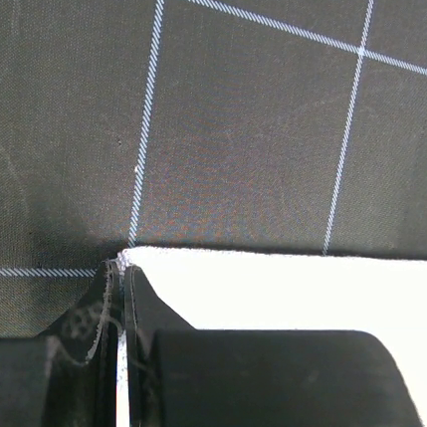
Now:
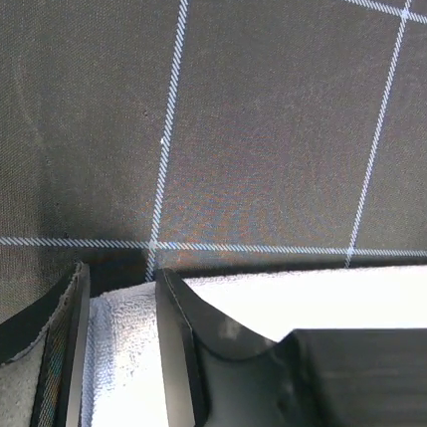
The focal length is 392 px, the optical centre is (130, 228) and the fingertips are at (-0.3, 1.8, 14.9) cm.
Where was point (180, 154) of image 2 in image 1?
[154, 182]
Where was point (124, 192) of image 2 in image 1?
[99, 221]
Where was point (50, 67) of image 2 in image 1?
[23, 96]
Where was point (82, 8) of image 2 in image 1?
[55, 39]
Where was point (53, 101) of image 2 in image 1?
[26, 129]
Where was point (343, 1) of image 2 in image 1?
[305, 38]
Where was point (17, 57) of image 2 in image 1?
out of view
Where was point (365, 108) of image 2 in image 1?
[329, 138]
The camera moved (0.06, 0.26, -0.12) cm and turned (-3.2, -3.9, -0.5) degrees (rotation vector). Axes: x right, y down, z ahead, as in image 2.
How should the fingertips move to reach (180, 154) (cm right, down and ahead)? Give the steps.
Match in image 1: (154, 182)
Lens distortion: small
Corrected for the turn = (154, 182) rotated by (3.2, 3.9, 0.5) degrees = (182, 160)
Parallax in y = 160 − 154 = 6 px, too small to triangulate
Depth by eye ≈ 15.5 cm
Right of the camera = (x − centre x) × depth ÷ focal length = (180 − 130) × 15.5 ÷ 392 = 2.0 cm
Down from the camera = (y − centre y) × depth ÷ focal length = (154 − 228) × 15.5 ÷ 392 = -2.9 cm
From the fingertips = (right, down, depth) − fingertips = (2.0, -2.9, 15.5) − (-0.3, 1.8, 14.9) = (2.3, -4.7, 0.6) cm
Is that point where the fingertips would close? no
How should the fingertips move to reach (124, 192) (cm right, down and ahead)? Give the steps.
Match in image 1: (99, 221)
Lens distortion: small
Corrected for the turn = (99, 221) rotated by (3.2, 3.9, 0.5) degrees = (126, 199)
Parallax in y = 199 − 192 = 7 px, too small to triangulate
Depth by eye ≈ 15.1 cm
Right of the camera = (x − centre x) × depth ÷ focal length = (124 − 130) × 15.1 ÷ 392 = -0.2 cm
Down from the camera = (y − centre y) × depth ÷ focal length = (192 − 228) × 15.1 ÷ 392 = -1.4 cm
From the fingertips = (right, down, depth) − fingertips = (-0.2, -1.4, 15.1) − (-0.3, 1.8, 14.9) = (0.1, -3.2, 0.2) cm
Is that point where the fingertips would close? no
